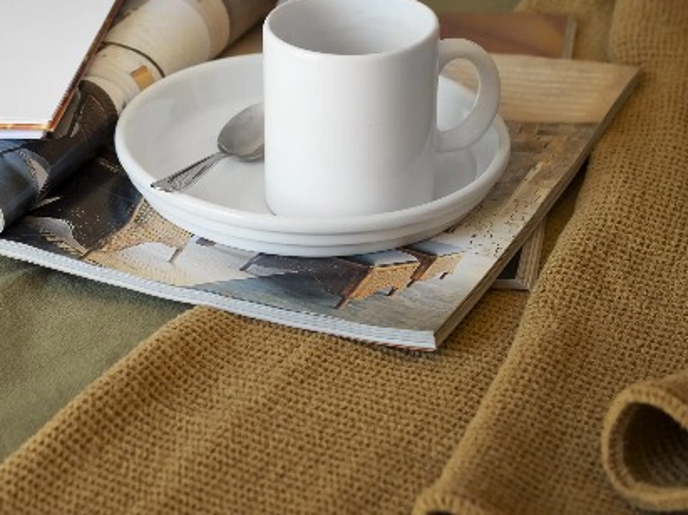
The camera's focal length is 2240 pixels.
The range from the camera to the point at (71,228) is 87.1 cm.
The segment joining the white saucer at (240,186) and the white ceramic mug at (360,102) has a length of 8.2 cm.
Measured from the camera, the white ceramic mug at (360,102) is 81.7 cm away.
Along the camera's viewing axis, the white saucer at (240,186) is 88.2 cm out.
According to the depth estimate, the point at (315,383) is 78.9 cm from the camera.
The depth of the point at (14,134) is 88.0 cm.
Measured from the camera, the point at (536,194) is 86.6 cm away.
